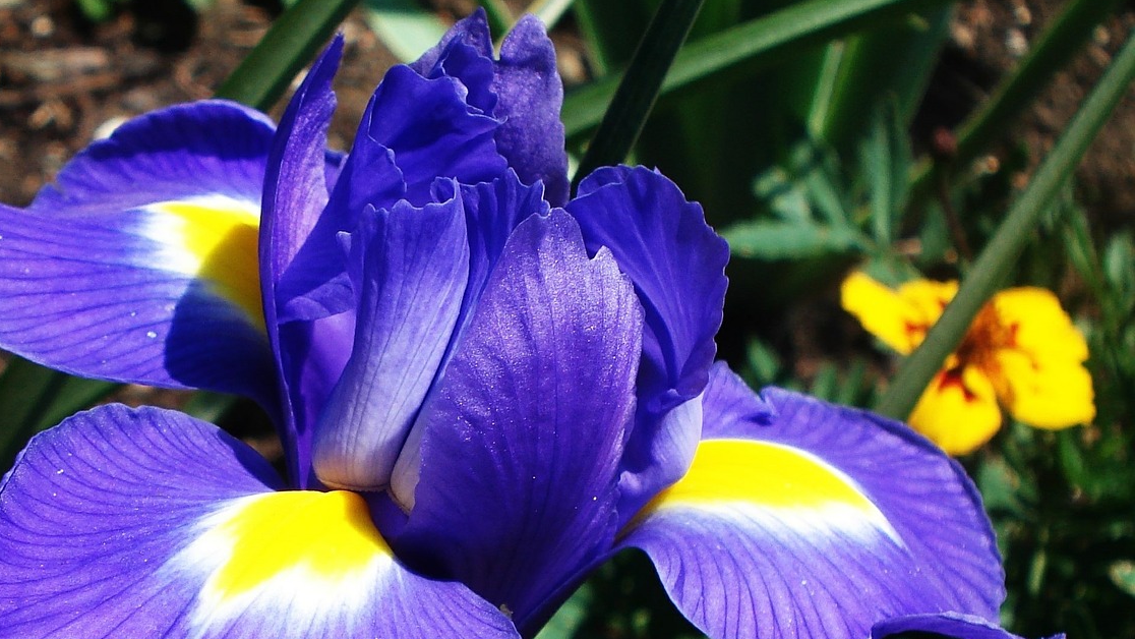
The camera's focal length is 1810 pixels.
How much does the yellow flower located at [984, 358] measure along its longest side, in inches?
1.5 inches

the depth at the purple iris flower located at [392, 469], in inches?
6.3 inches

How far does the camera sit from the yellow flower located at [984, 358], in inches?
9.7 inches

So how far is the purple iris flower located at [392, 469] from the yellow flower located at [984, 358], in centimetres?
11.7 centimetres

